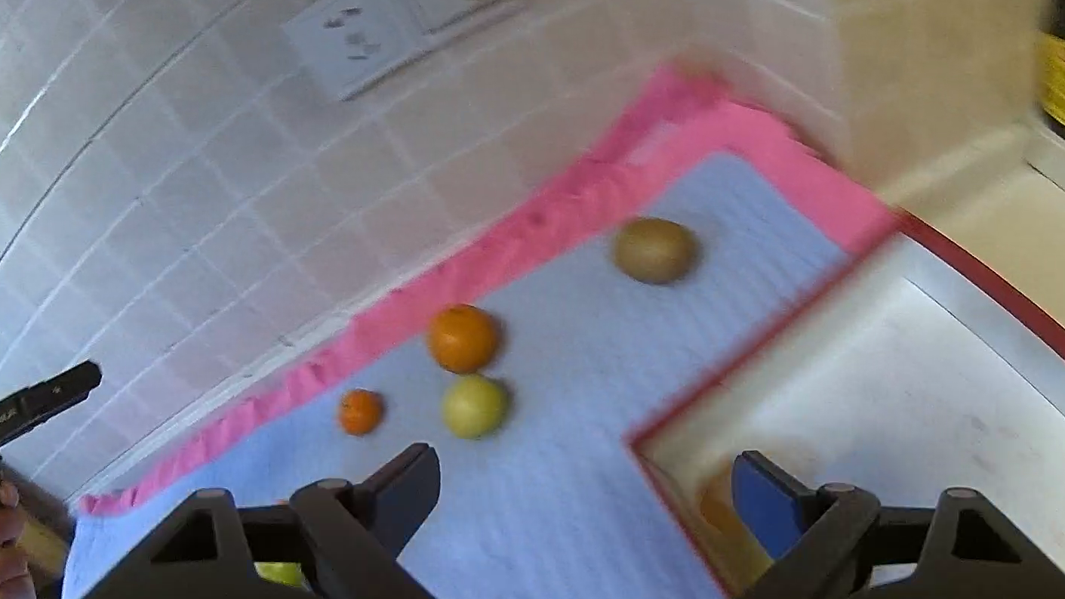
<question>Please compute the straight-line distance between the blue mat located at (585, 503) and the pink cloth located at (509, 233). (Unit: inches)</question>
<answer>10.6</answer>
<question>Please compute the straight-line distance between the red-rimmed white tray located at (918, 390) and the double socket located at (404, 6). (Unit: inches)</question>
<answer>17.9</answer>
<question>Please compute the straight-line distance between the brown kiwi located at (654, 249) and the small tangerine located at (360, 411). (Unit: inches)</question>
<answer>10.9</answer>
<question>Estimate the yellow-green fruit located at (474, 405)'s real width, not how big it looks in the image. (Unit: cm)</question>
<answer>4.8</answer>
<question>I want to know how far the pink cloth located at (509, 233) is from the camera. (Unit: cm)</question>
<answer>52.0</answer>
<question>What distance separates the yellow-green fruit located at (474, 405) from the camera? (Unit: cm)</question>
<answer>39.6</answer>
